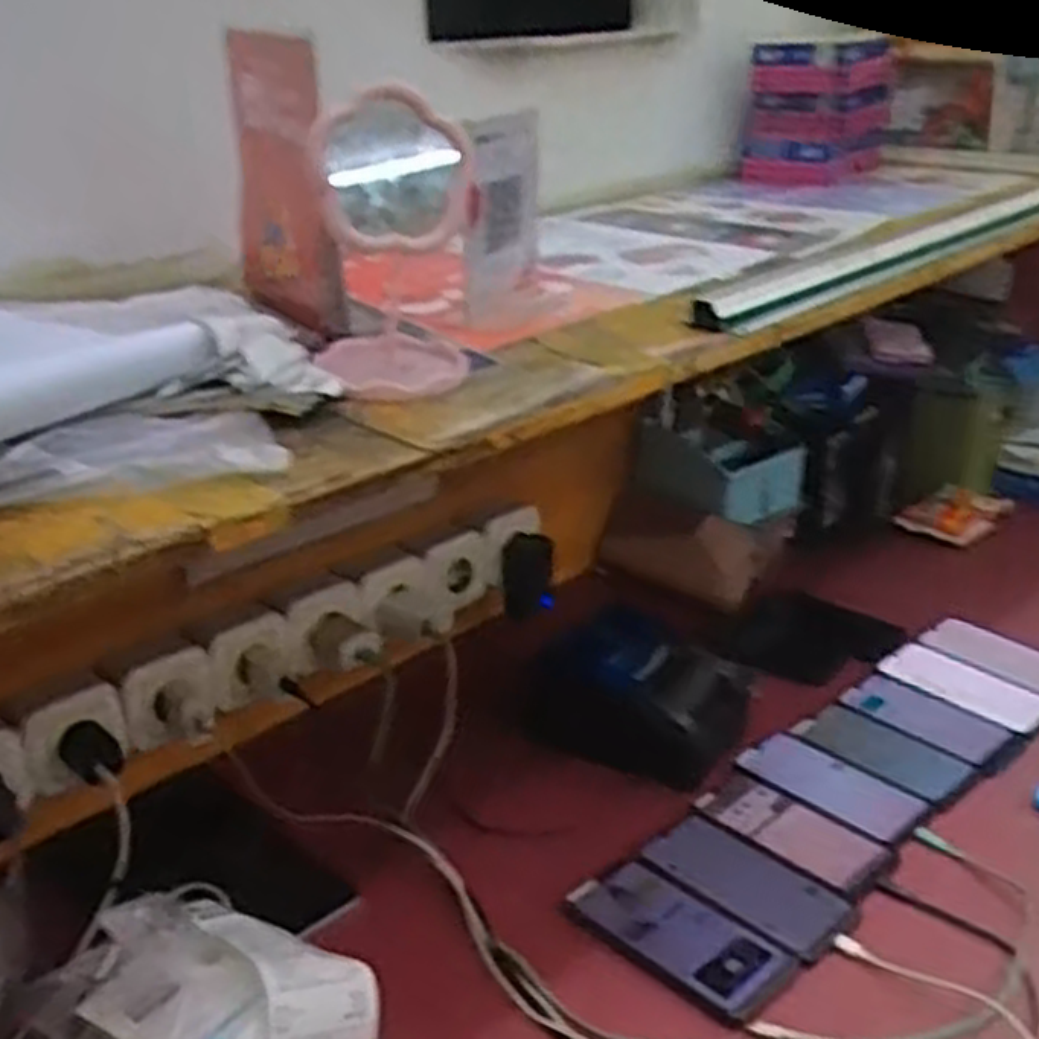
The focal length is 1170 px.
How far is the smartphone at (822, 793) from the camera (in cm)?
104.0
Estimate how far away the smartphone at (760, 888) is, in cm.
92.2
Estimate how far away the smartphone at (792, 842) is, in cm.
97.9
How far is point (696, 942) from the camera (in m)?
0.867
